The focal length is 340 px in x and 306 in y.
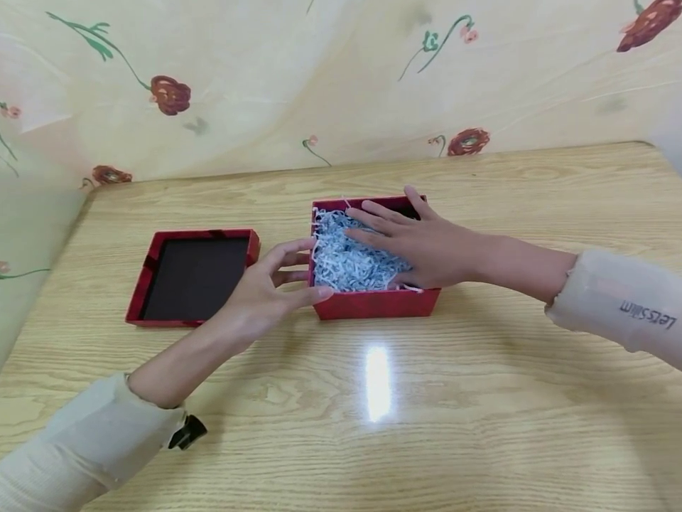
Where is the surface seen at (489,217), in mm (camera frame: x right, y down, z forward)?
(228, -65, 509)

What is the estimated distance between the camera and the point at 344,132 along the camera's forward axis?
21.42 inches

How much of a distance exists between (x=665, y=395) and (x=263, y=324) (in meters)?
0.44

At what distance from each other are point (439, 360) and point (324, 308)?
0.16 m

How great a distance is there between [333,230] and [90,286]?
39.0 cm

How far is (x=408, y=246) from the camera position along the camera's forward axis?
345 millimetres

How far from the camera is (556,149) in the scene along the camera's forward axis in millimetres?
565

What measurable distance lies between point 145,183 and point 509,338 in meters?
0.68

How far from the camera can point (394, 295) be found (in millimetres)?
373

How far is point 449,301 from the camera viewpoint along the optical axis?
446 millimetres

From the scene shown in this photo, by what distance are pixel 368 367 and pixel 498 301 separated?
0.643ft

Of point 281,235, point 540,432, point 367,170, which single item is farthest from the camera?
point 367,170

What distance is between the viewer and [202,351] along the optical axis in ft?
0.97

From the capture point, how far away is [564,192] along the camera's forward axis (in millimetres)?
518

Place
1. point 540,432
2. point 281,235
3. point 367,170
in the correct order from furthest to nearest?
1. point 367,170
2. point 281,235
3. point 540,432

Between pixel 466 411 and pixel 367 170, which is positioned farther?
pixel 367 170

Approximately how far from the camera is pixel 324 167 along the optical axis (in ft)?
2.01

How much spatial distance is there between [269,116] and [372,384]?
43.4 cm

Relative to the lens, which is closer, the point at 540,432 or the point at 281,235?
the point at 540,432

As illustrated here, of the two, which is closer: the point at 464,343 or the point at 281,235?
the point at 464,343

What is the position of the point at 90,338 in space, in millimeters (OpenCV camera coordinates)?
(-350, 128, 481)

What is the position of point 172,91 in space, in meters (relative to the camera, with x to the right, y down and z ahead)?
(-0.234, -0.254, 0.476)

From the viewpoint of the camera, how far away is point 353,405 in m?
0.39
